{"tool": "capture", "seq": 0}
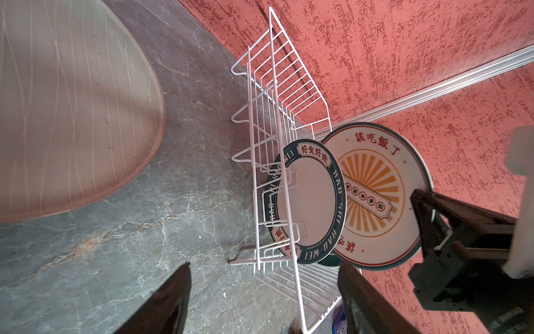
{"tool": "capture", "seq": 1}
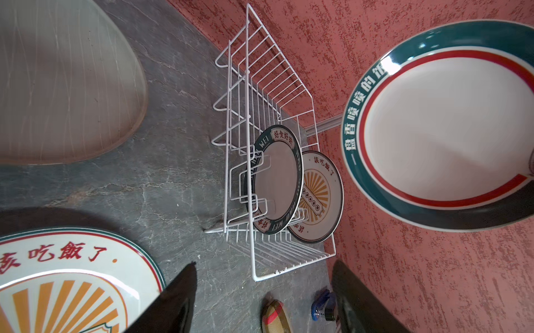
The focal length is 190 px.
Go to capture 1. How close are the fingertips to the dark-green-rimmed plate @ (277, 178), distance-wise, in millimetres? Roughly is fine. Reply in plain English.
The distance separating the dark-green-rimmed plate @ (277, 178) from the fingertips is 241 millimetres.
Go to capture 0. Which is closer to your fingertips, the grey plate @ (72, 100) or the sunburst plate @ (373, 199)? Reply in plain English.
Among the grey plate @ (72, 100) and the sunburst plate @ (373, 199), the end effector's fingertips are closer to the grey plate.
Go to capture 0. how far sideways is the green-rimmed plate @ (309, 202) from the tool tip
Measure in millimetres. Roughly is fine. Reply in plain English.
The TCP must translate sideways to align with the green-rimmed plate @ (309, 202), by 69 millimetres right.
